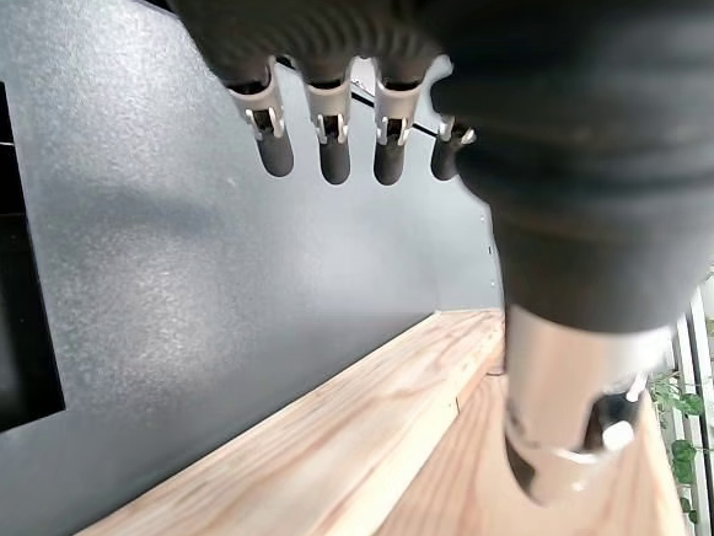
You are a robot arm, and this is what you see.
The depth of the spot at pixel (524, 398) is 7.0 centimetres.
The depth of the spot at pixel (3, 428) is 10.1 centimetres.
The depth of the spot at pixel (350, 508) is 9.1 centimetres.
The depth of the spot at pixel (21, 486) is 10.2 centimetres.
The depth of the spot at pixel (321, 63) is 8.4 centimetres.
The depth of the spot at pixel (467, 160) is 6.3 centimetres.
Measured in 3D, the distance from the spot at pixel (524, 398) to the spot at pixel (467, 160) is 4.5 centimetres.
